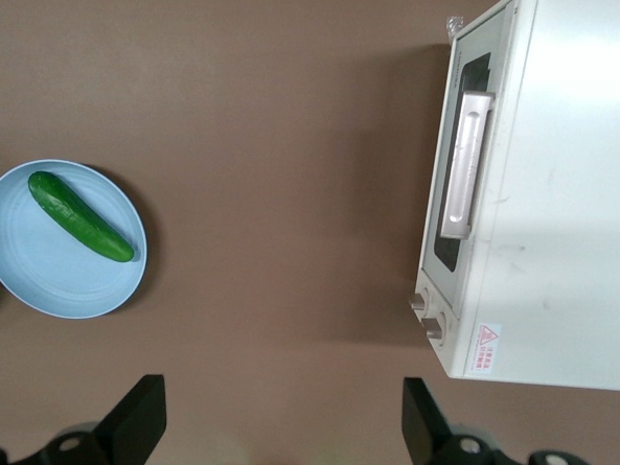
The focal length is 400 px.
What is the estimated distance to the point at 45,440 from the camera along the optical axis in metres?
0.66

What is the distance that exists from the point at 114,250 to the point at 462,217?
1.474ft

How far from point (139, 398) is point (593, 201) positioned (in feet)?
1.27

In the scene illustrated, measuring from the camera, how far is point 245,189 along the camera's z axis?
563 millimetres

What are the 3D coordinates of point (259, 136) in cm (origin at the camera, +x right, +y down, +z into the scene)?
(-6.7, -12.9, 54.5)

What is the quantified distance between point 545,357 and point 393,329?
0.809ft

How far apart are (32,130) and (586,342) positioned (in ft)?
2.32

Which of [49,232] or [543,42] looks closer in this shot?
[543,42]

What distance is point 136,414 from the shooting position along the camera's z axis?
0.12m

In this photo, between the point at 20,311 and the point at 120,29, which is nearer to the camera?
the point at 120,29

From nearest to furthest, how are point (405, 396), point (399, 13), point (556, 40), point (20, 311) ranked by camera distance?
point (405, 396) < point (556, 40) < point (399, 13) < point (20, 311)

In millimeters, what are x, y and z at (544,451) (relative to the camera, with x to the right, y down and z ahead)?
(55, 51, 91)

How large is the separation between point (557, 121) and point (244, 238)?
403 mm

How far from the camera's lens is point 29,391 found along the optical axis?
64.1cm

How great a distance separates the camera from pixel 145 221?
1.883ft

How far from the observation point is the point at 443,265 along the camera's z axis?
1.485 ft

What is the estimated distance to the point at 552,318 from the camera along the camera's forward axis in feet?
1.24

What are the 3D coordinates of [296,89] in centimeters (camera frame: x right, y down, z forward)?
(-1.8, -18.8, 53.1)

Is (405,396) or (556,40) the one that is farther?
(556,40)

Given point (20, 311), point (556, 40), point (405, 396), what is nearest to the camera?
point (405, 396)

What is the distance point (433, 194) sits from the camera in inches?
20.70

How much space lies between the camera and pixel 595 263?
1.189 ft

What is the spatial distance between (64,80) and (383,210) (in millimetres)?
458
